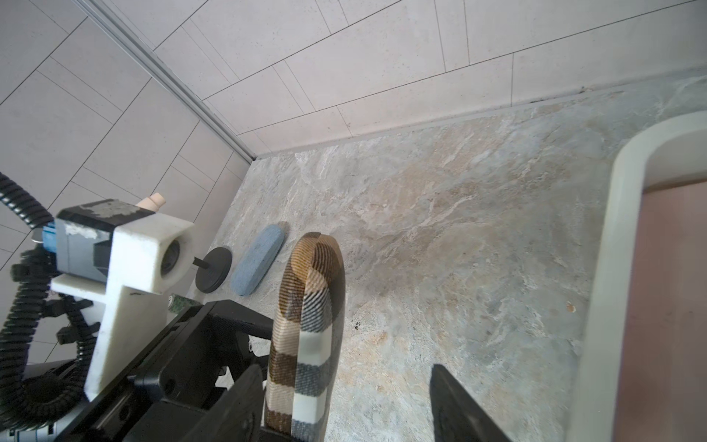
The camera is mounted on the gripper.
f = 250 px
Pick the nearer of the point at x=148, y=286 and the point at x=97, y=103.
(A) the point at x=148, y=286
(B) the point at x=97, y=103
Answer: A
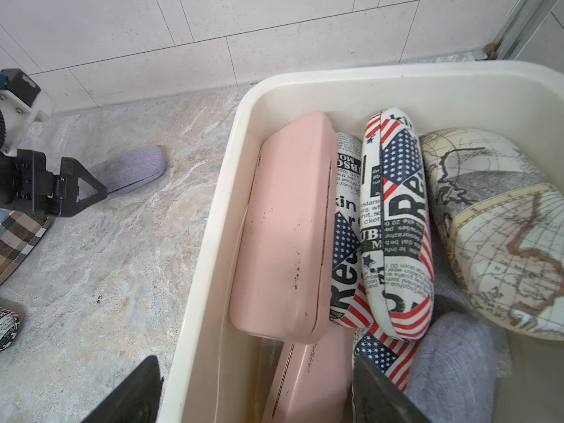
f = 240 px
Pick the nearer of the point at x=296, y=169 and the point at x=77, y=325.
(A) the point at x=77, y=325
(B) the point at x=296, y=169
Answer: B
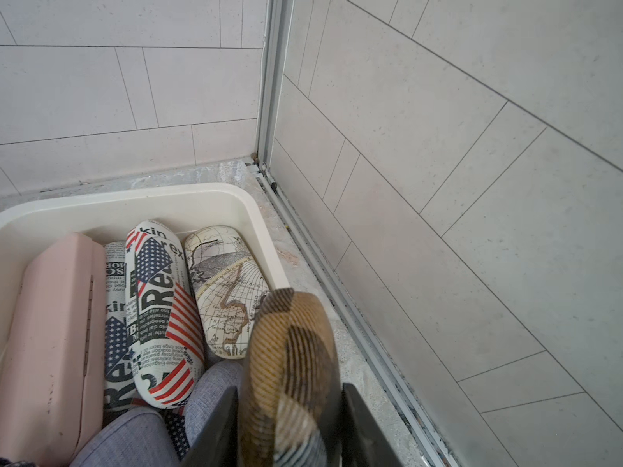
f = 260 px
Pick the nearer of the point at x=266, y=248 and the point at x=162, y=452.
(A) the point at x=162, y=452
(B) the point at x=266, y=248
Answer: A
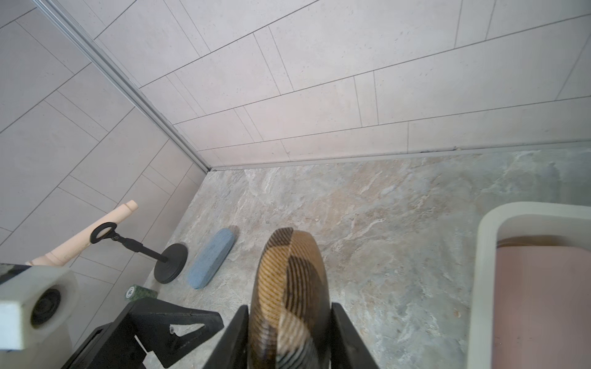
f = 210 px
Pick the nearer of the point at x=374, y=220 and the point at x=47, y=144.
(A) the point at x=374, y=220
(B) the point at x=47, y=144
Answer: A
